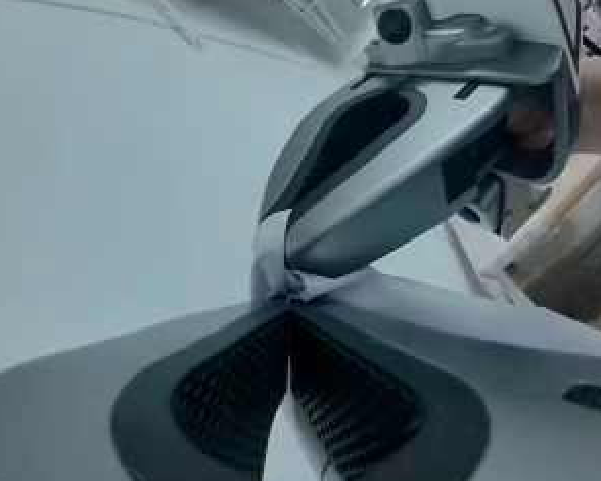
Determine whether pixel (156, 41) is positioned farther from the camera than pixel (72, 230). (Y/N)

Y

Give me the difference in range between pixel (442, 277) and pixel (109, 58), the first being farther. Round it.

58 cm farther.

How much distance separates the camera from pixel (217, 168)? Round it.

Close to 58 cm.

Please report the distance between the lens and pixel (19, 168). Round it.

I'd say 27 cm.

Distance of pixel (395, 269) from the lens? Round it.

Around 86 cm.

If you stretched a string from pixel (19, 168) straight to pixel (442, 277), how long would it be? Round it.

The distance is about 117 cm.

